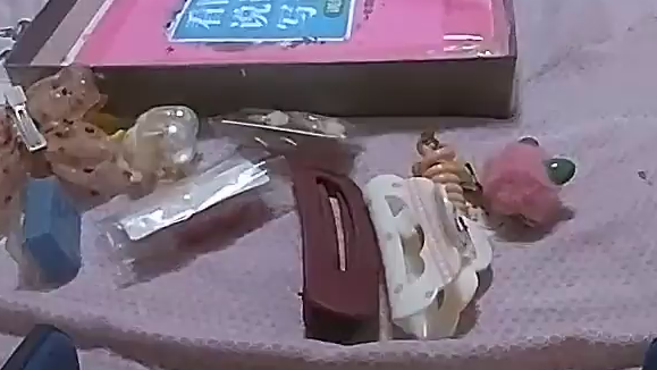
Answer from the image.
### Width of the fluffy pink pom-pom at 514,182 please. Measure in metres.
0.030 metres

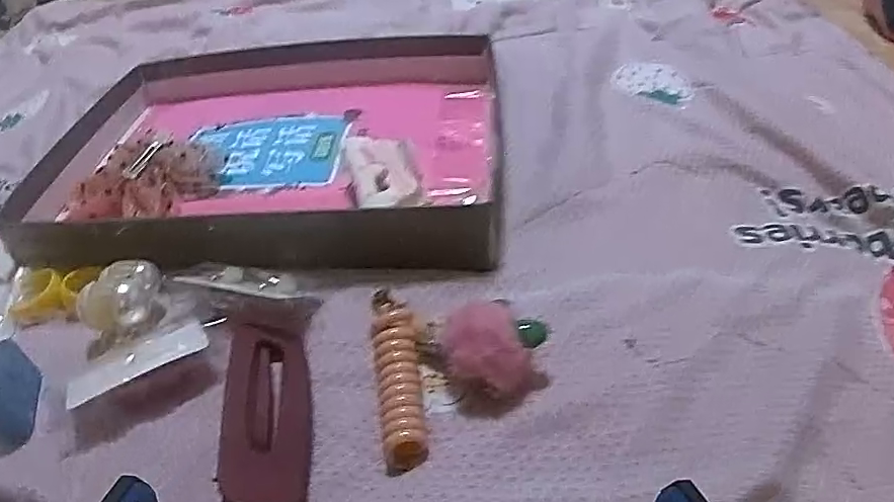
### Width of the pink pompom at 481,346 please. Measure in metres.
0.030 metres

